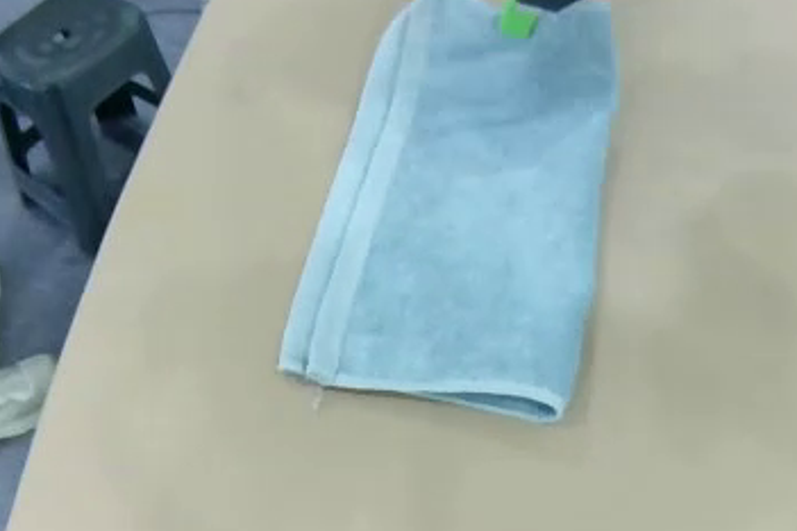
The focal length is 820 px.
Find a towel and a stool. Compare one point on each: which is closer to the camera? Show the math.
Towel: pixel (446, 287), depth ≈ 51.4 cm
Stool: pixel (62, 69), depth ≈ 124.1 cm
Depths: 51.4 < 124.1
Closer: towel
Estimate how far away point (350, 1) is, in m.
0.659
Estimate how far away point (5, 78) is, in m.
1.250
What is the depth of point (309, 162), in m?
0.568
